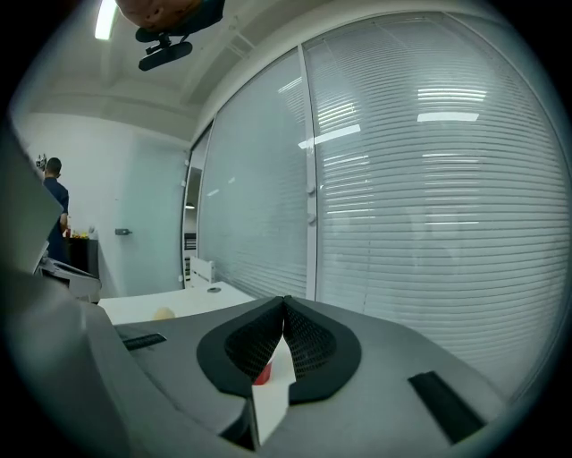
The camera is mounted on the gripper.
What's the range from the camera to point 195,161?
Point 195,161 sits about 1.781m away.
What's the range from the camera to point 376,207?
Point 376,207 sits about 0.325m away.
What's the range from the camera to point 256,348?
Point 256,348 sits about 0.074m away.
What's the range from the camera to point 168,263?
Point 168,263 sits about 1.445m away.
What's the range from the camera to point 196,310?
Point 196,310 sits about 0.368m away.
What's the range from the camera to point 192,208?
Point 192,208 sits about 1.842m away.
